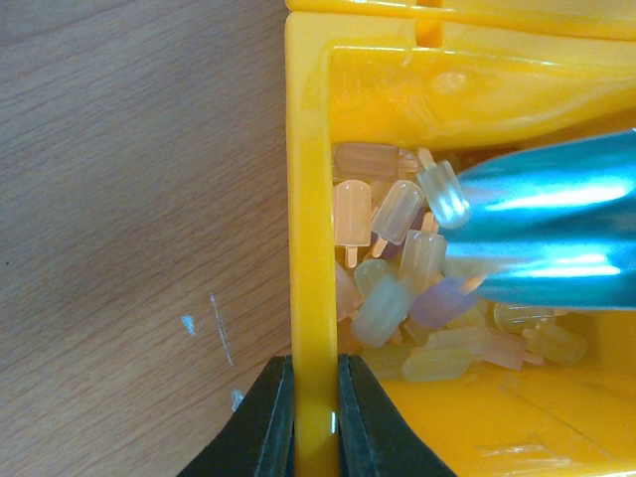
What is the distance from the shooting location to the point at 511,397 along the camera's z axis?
14.6 cm

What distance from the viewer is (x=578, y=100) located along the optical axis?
0.127 metres

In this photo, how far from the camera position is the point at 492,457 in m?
0.110

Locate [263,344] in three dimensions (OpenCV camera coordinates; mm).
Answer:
(-21, 43, 160)

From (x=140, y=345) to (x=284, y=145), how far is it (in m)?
0.100

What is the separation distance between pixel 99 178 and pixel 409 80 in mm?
122

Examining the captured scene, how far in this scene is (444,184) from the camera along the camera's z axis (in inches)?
5.88

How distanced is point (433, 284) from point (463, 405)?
0.147 feet

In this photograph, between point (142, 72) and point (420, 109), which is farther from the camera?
point (142, 72)

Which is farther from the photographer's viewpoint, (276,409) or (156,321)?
(156,321)

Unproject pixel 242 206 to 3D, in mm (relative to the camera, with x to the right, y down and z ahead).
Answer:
(-30, -14, 162)

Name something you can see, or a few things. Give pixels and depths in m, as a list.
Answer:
- wooden table (120,199): 0.154 m
- yellow bin (309,179): 0.087 m

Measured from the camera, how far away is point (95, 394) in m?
0.148

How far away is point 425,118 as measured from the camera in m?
0.137

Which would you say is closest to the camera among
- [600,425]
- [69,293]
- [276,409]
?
[276,409]

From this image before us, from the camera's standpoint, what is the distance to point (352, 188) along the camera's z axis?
150 mm

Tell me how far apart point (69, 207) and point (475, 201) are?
0.513 ft

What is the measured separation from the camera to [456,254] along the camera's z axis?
15.0cm
